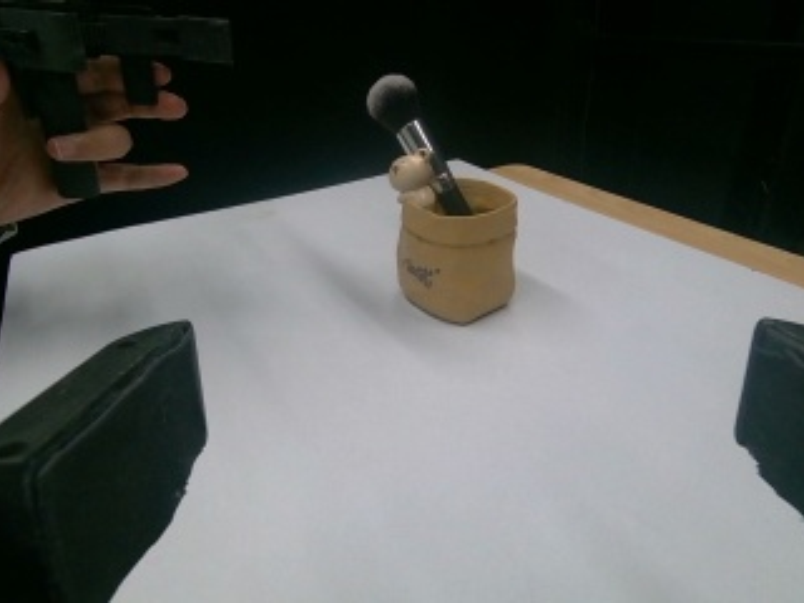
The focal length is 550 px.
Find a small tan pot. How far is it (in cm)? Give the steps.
Location: (453, 247)
Opposite edges: (398, 251), (511, 251)
Apparent span = 511 - 398 = 113 px
Real span ≈ 7.6 cm
Distance = focal length × real span / apparent span = 550 × 7.6 / 113 = 37.0 cm
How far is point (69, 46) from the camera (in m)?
0.235
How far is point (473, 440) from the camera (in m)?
0.271
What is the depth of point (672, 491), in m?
0.240
